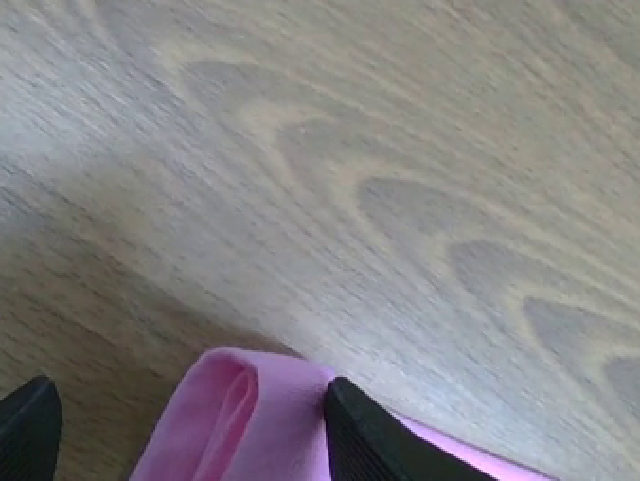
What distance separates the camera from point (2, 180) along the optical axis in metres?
0.142

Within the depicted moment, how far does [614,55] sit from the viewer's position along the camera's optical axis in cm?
18.7

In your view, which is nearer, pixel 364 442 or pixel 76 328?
pixel 364 442

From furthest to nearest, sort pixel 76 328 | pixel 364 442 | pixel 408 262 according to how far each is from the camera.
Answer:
pixel 408 262 > pixel 76 328 > pixel 364 442

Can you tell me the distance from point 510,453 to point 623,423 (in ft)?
0.104

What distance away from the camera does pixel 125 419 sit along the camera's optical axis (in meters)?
0.150

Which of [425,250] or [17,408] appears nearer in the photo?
[17,408]

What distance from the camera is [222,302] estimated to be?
0.157 metres

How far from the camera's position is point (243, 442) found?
148 mm

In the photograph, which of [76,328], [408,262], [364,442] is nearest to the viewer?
[364,442]

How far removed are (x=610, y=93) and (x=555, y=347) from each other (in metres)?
0.061

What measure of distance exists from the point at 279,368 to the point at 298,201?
0.118ft

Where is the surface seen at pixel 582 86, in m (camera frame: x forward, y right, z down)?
(0.184, 0.060, -0.035)

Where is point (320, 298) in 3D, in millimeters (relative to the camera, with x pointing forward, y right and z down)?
(164, 0, 13)

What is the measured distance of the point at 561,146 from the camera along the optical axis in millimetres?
183

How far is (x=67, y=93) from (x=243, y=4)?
4.1 centimetres

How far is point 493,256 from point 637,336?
45mm

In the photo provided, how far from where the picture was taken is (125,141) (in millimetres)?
149

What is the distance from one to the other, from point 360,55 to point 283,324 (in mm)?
60

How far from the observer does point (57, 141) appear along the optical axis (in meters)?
0.145

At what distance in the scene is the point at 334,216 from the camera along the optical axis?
16.5 centimetres

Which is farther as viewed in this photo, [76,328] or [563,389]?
[563,389]

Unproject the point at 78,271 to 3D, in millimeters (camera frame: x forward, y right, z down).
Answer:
(147, -49, 6)
